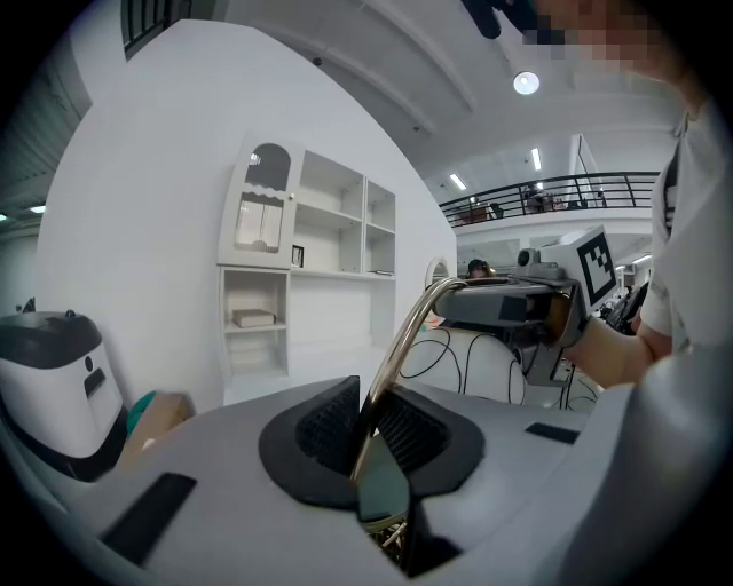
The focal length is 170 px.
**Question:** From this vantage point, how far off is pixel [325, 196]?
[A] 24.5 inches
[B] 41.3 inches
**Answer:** B

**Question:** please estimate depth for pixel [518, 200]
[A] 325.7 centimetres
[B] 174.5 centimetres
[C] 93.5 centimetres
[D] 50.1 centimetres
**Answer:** A

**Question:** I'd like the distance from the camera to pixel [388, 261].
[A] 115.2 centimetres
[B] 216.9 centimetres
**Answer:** A

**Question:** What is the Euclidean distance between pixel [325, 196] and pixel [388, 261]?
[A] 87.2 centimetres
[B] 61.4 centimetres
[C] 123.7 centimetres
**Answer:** B

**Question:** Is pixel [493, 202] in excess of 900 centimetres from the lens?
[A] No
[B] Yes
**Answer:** A

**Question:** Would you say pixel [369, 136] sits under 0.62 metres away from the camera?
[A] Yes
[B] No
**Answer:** B

